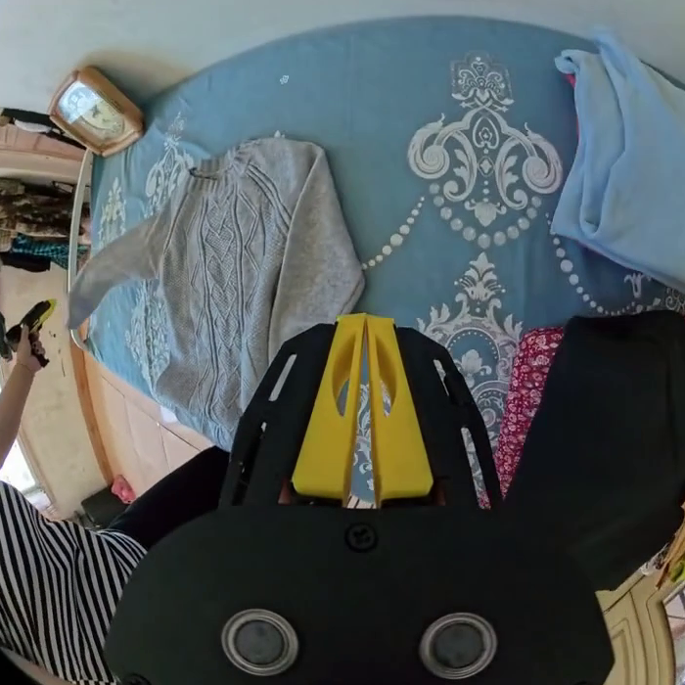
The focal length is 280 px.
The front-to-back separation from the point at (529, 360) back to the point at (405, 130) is 2.5 in.
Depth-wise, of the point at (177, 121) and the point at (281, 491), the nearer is the point at (281, 491).
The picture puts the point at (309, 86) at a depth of 13.1 in.
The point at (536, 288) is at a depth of 11.2 in.
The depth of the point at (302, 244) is 14.6 in.
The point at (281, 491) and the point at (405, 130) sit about 16.4 in from each other.
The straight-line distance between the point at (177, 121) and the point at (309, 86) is 15.0 in.
